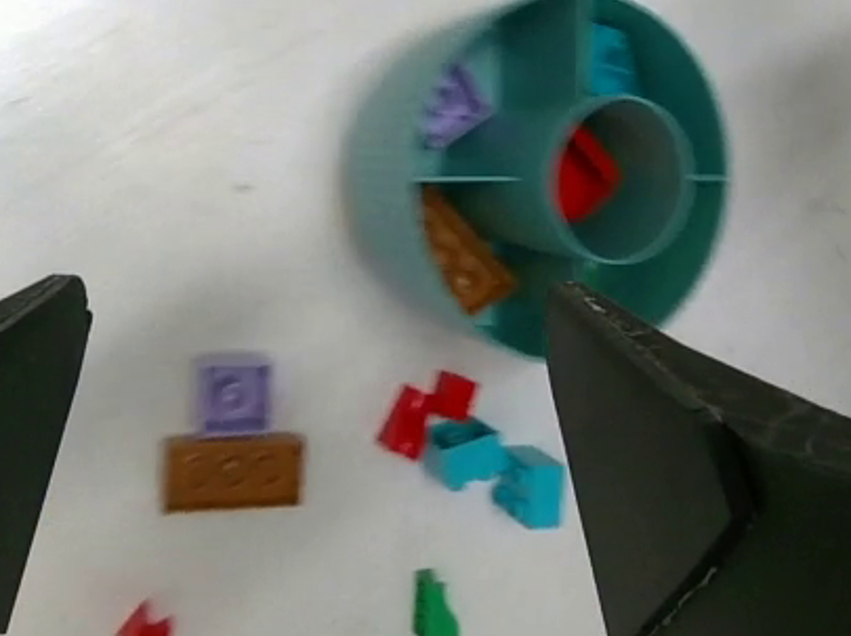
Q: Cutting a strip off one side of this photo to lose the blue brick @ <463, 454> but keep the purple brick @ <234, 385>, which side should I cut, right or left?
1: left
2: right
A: 2
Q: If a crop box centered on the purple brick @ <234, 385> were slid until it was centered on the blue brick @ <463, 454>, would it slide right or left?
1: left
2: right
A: 2
